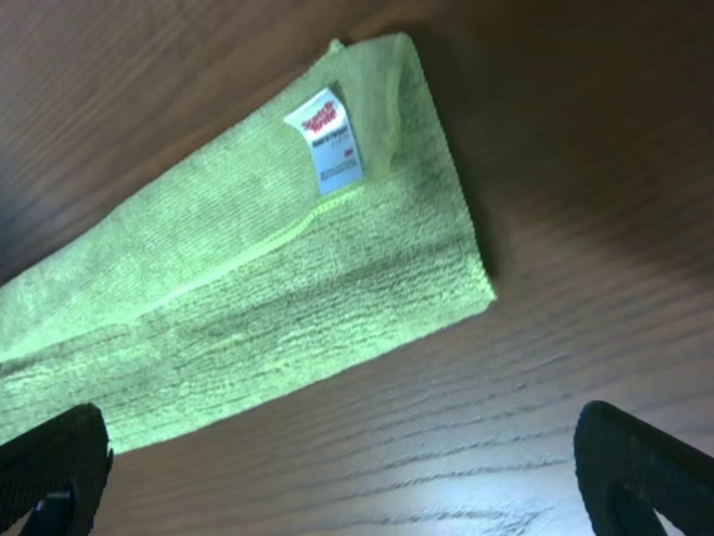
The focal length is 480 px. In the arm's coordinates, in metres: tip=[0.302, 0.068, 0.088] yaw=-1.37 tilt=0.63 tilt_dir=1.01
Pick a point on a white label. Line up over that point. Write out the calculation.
White label: pixel (319, 119)
Spot straight below the gripper: (457, 356)
Offset right in the picture ≈ -0.049 m
Offset up in the picture ≈ 0.092 m
Picture right, in the arm's axes = (cos(yaw), sin(yaw)) = (cos(-1.37), sin(-1.37)) = (0.199, -0.980)
Picture up, in the arm's axes = (-sin(yaw), cos(yaw)) = (0.980, 0.199)
Move = offset right × picture right + offset up × picture up = -0.049 × (0.199, -0.980) + 0.092 × (0.980, 0.199) = (0.080, 0.066) m
Goal = tip + move = (0.302, 0.068) + (0.080, 0.066) = (0.382, 0.134) m
Length of the move = √(0.080² + 0.066²) = 0.104 m
Lined up before the move (within 0.02 m)? 0.104 ≥ 0.02, so no
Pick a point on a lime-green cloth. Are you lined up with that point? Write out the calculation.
Lime-green cloth: pixel (243, 283)
Spot straight below the gripper: (457, 356)
Offset right in the picture ≈ -0.092 m
Offset up in the picture ≈ 0.026 m
Picture right, in the arm's axes = (cos(yaw), sin(yaw)) = (cos(-1.37), sin(-1.37)) = (0.199, -0.980)
Picture up, in the arm's axes = (-sin(yaw), cos(yaw)) = (0.980, 0.199)
Move = offset right × picture right + offset up × picture up = -0.092 × (0.199, -0.980) + 0.026 × (0.980, 0.199) = (0.007, 0.095) m
Goal = tip + move = (0.302, 0.068) + (0.007, 0.095) = (0.309, 0.163) m
Length of the move = √(0.007² + 0.095²) = 0.095 m
Lined up (within 0.02 m)? 0.095 ≥ 0.02, so no
